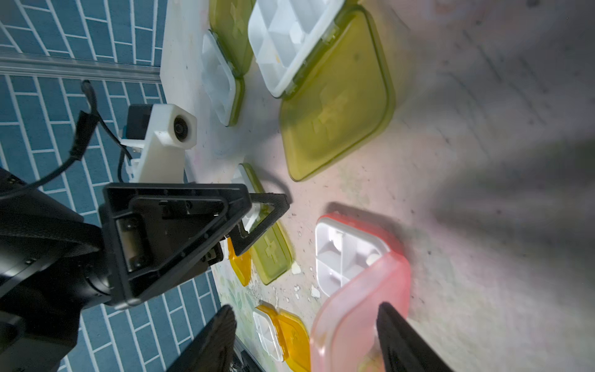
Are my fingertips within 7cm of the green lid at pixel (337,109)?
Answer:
No.
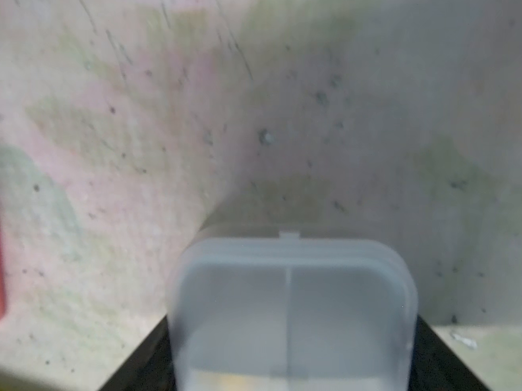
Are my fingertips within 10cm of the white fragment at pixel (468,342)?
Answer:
Yes.
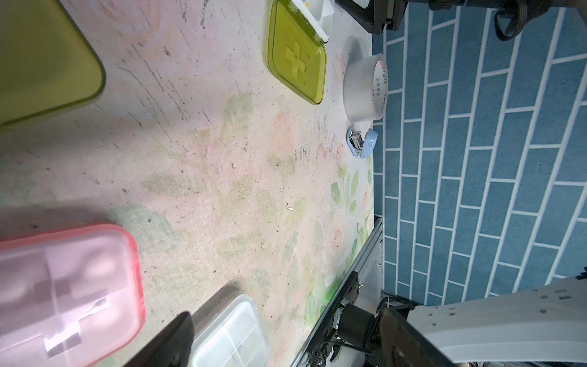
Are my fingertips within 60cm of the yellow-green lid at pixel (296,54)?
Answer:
Yes.
